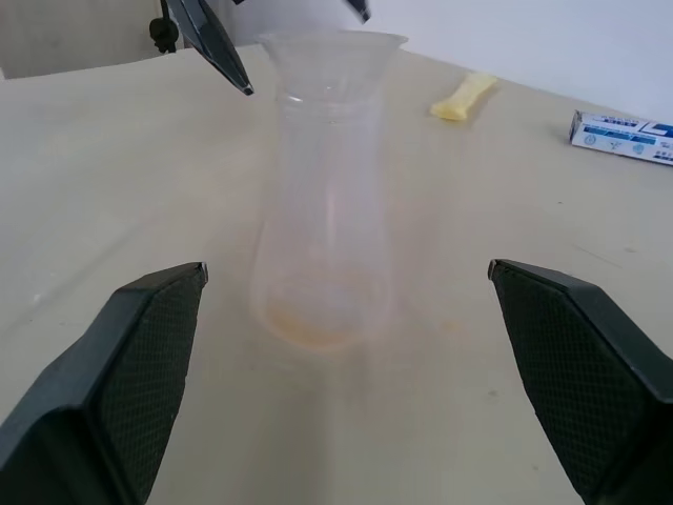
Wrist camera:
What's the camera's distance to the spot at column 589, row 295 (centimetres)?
7.3 centimetres
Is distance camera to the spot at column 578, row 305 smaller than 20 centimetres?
yes
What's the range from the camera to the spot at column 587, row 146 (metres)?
0.504 metres
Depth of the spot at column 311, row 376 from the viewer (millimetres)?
218 millimetres
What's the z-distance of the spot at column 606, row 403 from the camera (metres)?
0.063 metres
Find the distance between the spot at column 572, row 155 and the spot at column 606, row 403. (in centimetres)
51.0 centimetres
